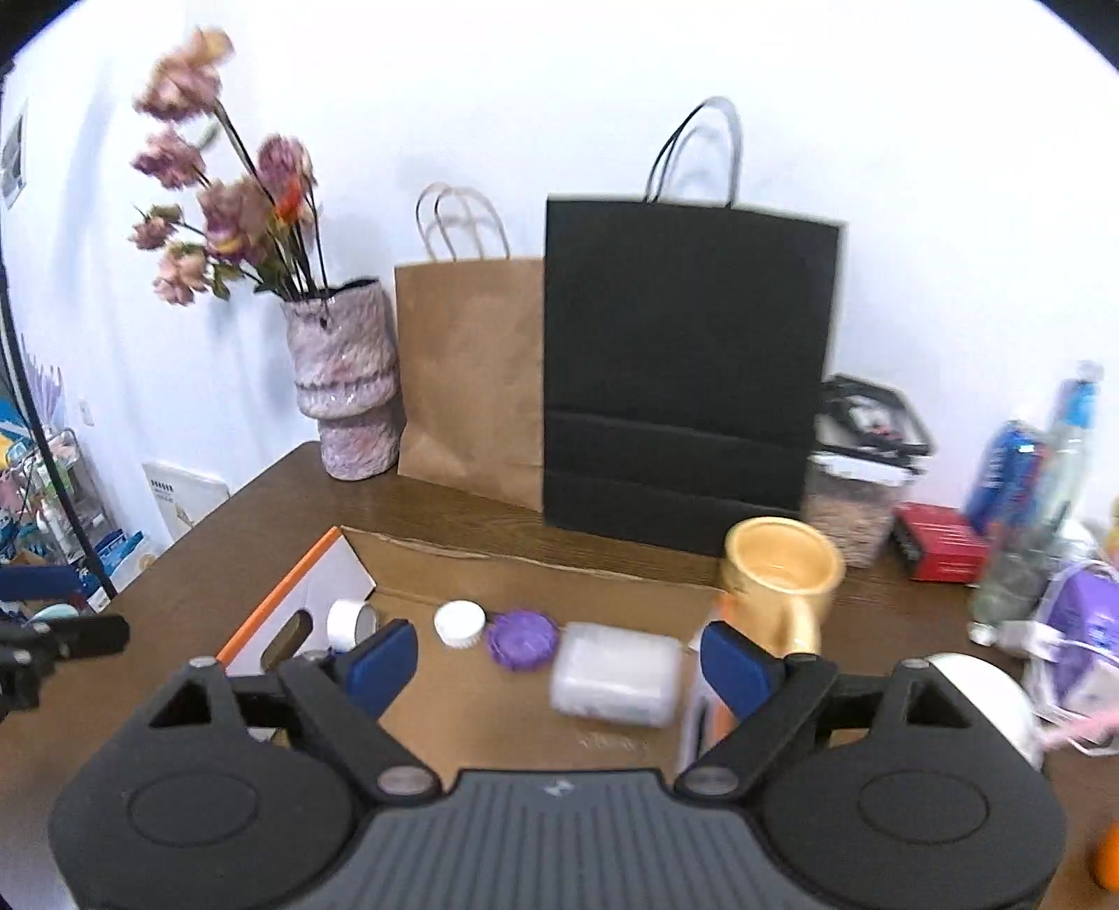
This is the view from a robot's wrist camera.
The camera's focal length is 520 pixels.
Input: how far is it the black paper bag at pixel 689,320 to the red cardboard box at pixel 938,542
Measure in cm. Roughly is fine. Say it as you would aloud.
Output: thirty-five centimetres
Input: How far is the red cardboard box at pixel 938,542 from where the picture was taken, in cm? Roughly is fine. Say it as you would aloud.
Output: forty-four centimetres
Input: Estimate depth: the yellow mug at pixel 790,611. Measure in cm. Roughly is fine. Say it as you would aloud.
Output: thirty-four centimetres
Input: To grasp the white cap at pixel 460,620, what opening width is needed, in cm? Roughly is fine. Say it as you would aloud.
Output: four centimetres
